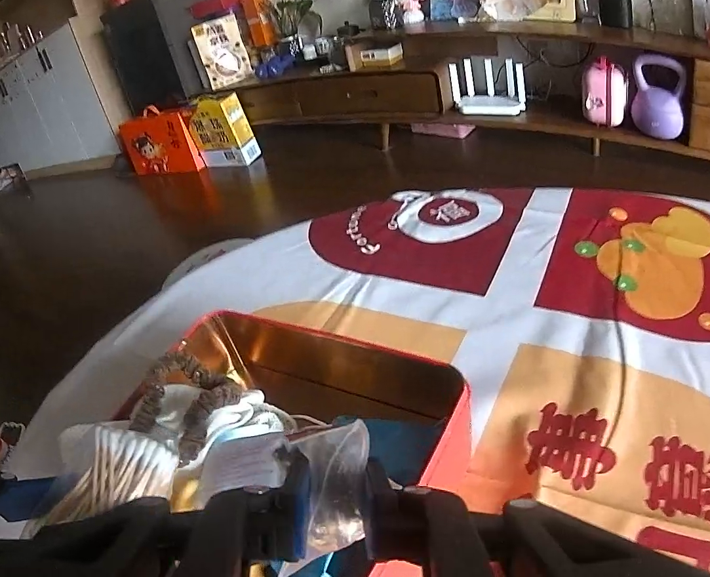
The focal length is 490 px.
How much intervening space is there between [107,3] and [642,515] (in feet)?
9.546

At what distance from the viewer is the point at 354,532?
4.67 inches

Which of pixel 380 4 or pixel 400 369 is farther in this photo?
pixel 380 4

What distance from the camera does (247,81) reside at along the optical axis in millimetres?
1911

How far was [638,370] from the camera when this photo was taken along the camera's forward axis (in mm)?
283

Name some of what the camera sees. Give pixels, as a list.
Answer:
- small clear bag (337, 484)

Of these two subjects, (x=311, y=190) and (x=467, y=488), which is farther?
(x=311, y=190)

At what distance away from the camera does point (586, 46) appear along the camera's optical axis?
4.860 ft

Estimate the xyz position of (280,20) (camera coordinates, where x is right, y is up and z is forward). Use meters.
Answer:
(-0.318, 1.230, 1.973)

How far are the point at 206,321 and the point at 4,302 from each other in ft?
6.512

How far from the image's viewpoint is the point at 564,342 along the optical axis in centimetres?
31.7

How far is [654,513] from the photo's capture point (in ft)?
0.671

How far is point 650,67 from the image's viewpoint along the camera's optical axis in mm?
1215

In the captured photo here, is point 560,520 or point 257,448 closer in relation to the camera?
point 560,520

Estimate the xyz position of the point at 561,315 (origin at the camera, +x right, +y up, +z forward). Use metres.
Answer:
(0.152, -0.017, 0.338)

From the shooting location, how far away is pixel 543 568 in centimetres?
6.1

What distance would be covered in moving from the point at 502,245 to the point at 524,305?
0.269 feet

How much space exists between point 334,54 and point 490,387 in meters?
1.722
